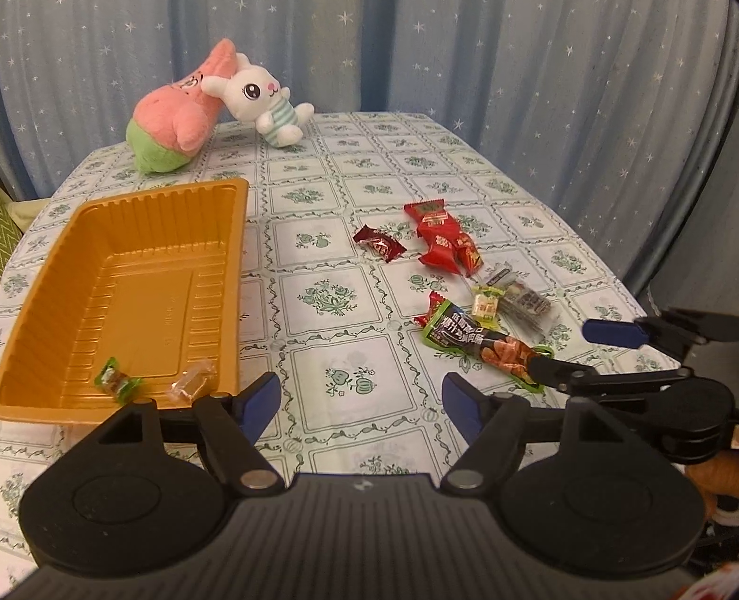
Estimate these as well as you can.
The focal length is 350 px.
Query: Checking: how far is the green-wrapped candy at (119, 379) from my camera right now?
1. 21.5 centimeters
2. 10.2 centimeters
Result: 1
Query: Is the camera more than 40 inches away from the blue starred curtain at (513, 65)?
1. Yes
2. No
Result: 2
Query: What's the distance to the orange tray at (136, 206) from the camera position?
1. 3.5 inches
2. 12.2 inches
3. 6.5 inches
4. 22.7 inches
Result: 2
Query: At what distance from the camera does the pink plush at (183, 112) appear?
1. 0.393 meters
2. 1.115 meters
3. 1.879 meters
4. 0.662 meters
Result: 1
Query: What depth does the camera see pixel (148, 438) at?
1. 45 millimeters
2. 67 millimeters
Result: 2
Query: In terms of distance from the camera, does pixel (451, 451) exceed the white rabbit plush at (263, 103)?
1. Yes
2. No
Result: 2
